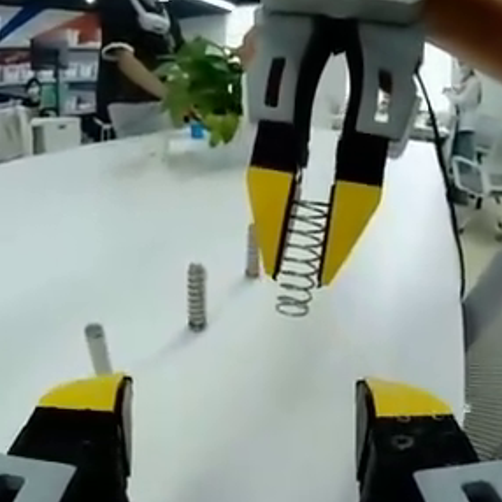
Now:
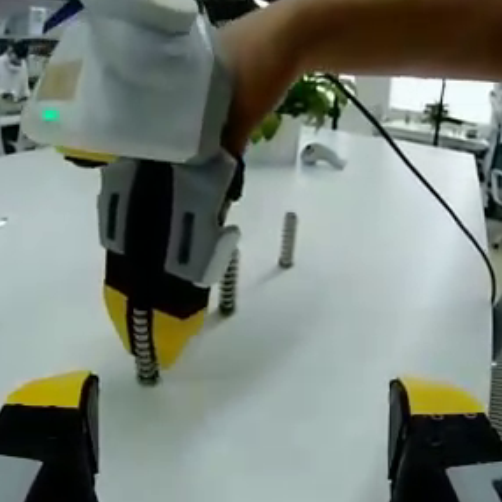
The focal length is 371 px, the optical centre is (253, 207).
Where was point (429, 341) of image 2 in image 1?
[396, 342]
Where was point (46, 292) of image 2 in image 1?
[17, 318]
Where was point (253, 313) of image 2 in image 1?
[221, 326]
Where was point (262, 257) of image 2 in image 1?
[228, 268]
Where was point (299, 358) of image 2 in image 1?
[270, 369]
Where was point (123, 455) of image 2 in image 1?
hidden
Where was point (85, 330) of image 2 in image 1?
[59, 356]
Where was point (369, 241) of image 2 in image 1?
hidden
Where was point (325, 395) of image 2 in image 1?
[298, 405]
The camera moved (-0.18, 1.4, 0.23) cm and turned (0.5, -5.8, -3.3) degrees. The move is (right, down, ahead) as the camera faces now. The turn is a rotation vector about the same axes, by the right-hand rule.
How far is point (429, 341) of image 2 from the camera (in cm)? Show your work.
In image 1: (396, 342)
Lens distortion: too large to triangulate
Estimated depth ≈ 26.0 cm
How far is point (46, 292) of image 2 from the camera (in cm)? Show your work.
In image 1: (17, 318)
Lens distortion: too large to triangulate
Estimated depth ≈ 29.4 cm
